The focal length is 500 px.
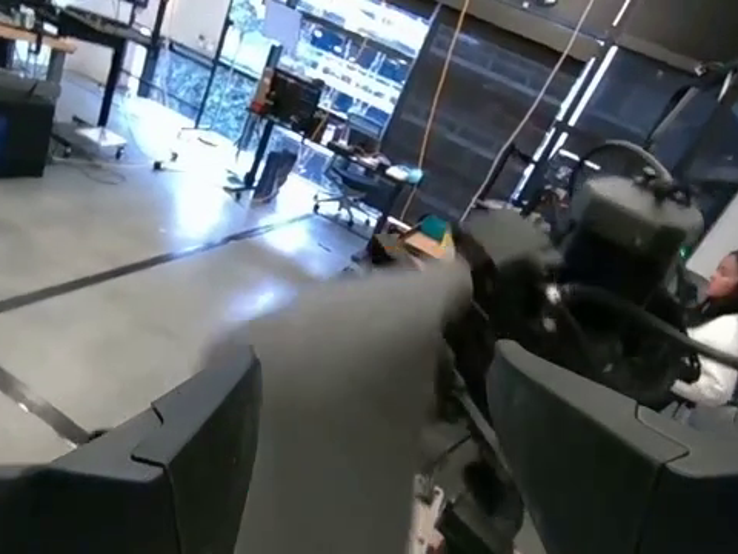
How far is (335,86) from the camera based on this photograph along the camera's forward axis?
440.7cm

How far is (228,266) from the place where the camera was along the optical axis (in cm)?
309.0

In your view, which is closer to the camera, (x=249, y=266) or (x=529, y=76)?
(x=249, y=266)

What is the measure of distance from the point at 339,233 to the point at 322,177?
0.554 m

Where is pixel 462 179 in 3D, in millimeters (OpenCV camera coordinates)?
(810, -864, 4506)

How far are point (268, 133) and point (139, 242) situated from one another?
197.7cm

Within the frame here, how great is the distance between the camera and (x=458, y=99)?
4.341 meters

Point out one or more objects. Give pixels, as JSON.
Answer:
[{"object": "person", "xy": [731, 314]}]

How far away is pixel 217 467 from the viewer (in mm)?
73

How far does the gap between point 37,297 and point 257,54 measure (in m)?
3.255

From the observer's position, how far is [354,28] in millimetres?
4277

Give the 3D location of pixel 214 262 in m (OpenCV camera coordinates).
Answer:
(-0.972, -0.091, 3.048)

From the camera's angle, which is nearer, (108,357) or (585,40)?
(108,357)

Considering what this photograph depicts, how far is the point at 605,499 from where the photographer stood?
0.069m

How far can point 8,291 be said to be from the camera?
1.996 m

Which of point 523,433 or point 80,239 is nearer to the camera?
point 523,433

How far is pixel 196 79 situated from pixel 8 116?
2193mm

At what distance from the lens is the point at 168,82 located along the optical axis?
4.638m
